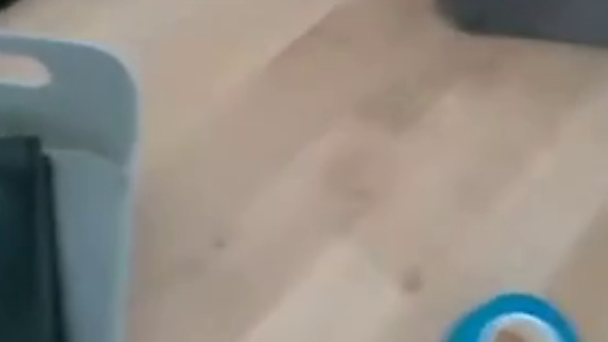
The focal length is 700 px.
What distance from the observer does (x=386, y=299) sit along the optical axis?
1.128 ft

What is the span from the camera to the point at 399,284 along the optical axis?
349mm

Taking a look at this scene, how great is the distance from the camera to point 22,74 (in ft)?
1.17

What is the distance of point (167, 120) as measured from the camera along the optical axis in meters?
0.36

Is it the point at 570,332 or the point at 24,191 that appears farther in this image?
the point at 570,332

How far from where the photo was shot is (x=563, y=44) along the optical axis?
0.44m

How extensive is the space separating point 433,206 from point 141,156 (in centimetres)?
15.3

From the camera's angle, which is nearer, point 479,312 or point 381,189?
point 479,312

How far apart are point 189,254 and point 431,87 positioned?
0.17 meters

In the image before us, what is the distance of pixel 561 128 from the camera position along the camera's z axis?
16.28 inches

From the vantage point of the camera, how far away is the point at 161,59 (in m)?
0.38

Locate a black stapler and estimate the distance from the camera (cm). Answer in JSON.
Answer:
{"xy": [14, 334], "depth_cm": 24.3}

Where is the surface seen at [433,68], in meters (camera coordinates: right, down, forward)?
(0.074, -0.057, 0.413)

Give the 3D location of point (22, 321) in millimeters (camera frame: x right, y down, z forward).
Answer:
(-102, 54, 246)

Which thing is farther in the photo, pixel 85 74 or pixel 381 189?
pixel 381 189

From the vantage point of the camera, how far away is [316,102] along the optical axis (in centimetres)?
38.5

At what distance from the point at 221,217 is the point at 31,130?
97 mm

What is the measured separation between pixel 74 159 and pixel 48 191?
0.169 ft
